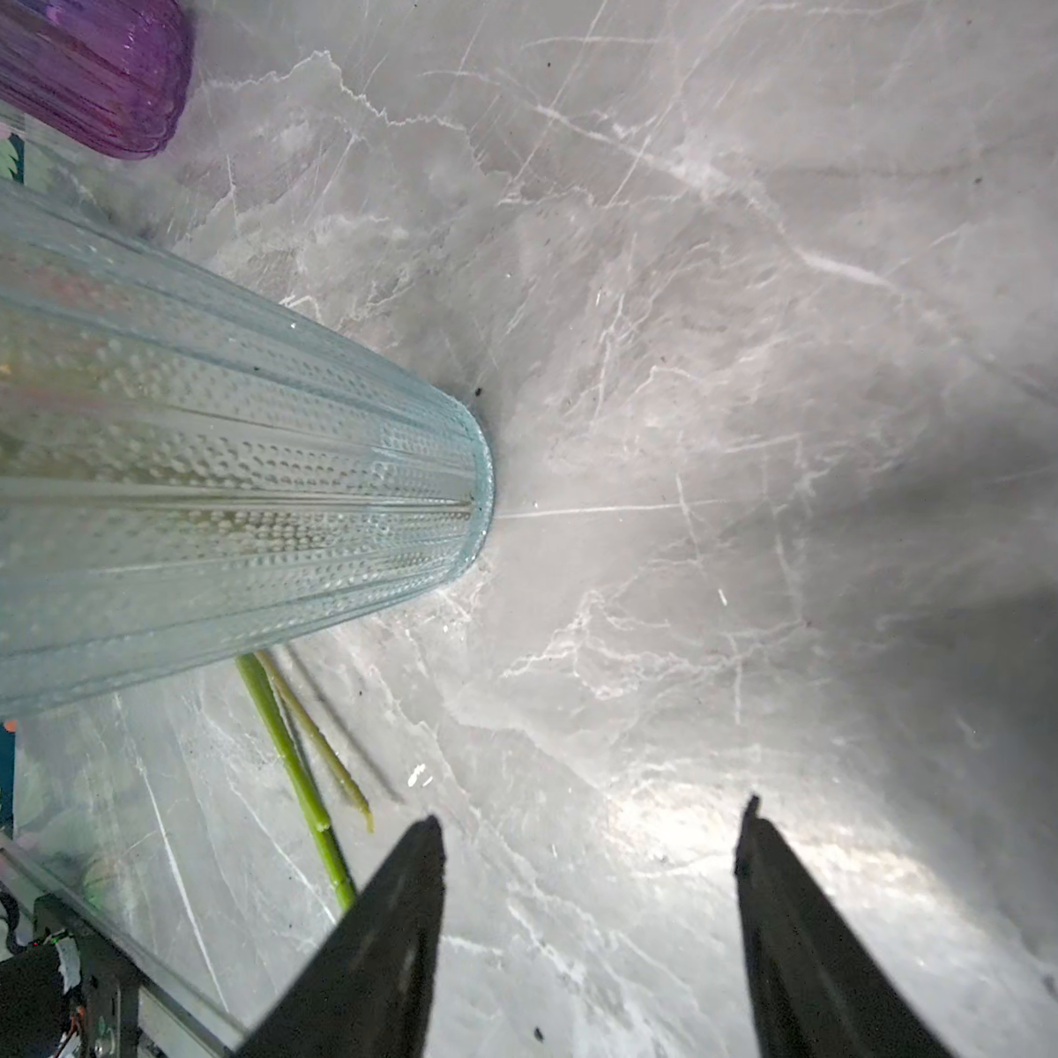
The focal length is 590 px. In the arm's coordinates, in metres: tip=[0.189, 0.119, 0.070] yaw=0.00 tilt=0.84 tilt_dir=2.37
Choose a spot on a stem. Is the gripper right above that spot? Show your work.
Stem: pixel (295, 707)
Going straight down, the gripper lands at: (740, 750)
Error right in the picture: about -0.205 m
Error up in the picture: about -0.017 m, after correcting for the viewing angle (in raw pixels, the point is above the landing spot)
Picture right, in the arm's axes = (cos(yaw), sin(yaw)) = (cos(0.00), sin(0.00)) = (1.000, 0.000)
Picture up, in the arm's axes = (-sin(yaw), cos(yaw)) = (0.000, 1.000)
Move = error right * picture right + error up * picture up = -0.205 * (1.000, 0.000) + (-0.017) * (0.000, 1.000) = (-0.205, -0.017) m
Target = tip + move = (0.189, 0.119) + (-0.205, -0.017) = (-0.016, 0.102) m
Distance to move = sqrt((-0.205)^2 + (-0.017)^2) = 0.206 m
Lined up (within 0.02 m)? 0.206 >= 0.02, so no
